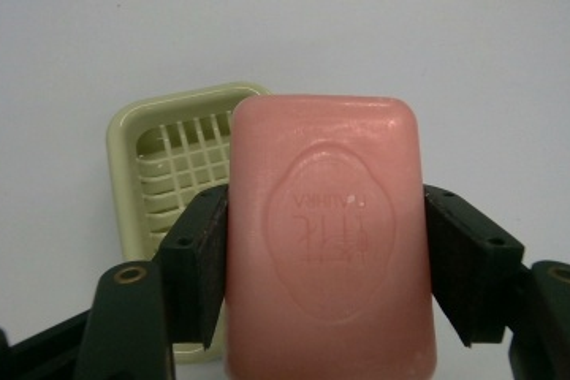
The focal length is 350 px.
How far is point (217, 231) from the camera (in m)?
0.077
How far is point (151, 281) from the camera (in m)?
0.063
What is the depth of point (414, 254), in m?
0.080
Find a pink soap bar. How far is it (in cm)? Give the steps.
Location: (330, 314)
Endpoints: (228, 237), (425, 237)
Apparent size = 425 - 228 = 197 px
Physical size ~ 4.7 cm
Depth = focal length * physical size / apparent size = 350 * 4.7 / 197 = 8.4 cm
